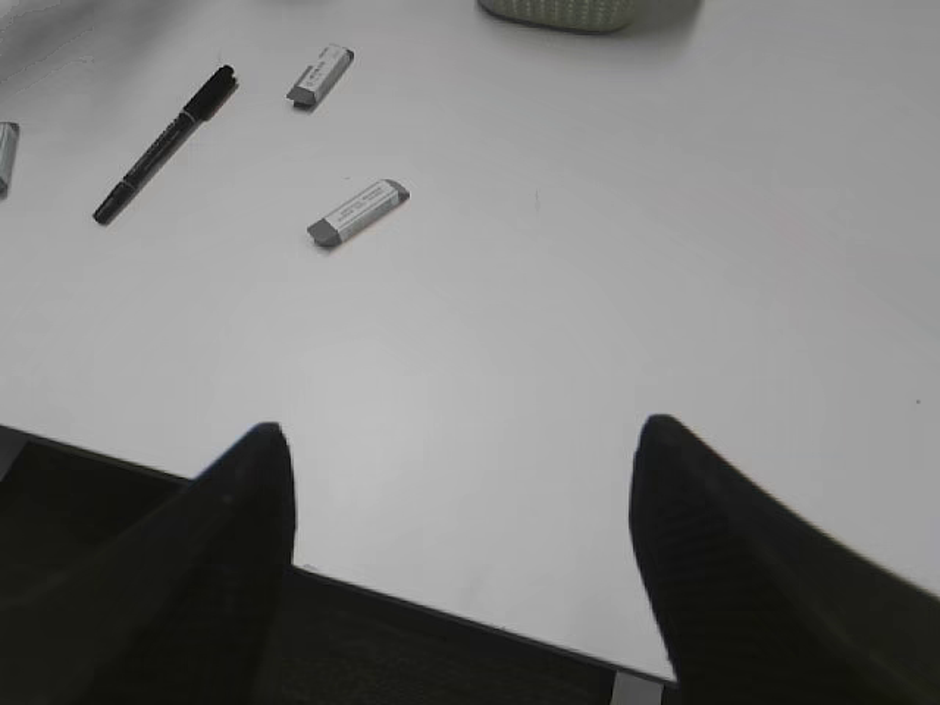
Determine whether the gripper is lined up with the eraser at (387, 194) to a tolerance of 2 cm. (Y/N) N
Does the end effector need a leftward or rightward shift to align with the pen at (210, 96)? left
Would the jaws have to travel up or down in the wrist-cam image to be aimed directly at the pen? up
Robot self-check: advance 24 cm in gripper direction; still short of the eraser at (387, 194)? (Y/N) Y
